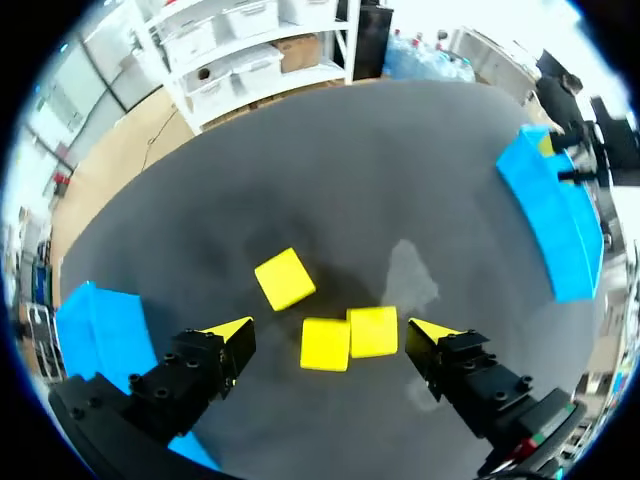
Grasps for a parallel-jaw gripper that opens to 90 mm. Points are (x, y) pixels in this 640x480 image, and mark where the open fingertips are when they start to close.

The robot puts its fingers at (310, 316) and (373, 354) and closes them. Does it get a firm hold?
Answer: No

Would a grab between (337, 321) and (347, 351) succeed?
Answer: No

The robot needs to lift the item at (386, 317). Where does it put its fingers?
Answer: [[338, 296], [352, 372]]

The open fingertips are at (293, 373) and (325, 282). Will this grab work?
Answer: No

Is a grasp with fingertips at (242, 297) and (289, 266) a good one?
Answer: No

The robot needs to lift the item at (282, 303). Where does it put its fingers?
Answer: [[258, 299], [319, 264]]

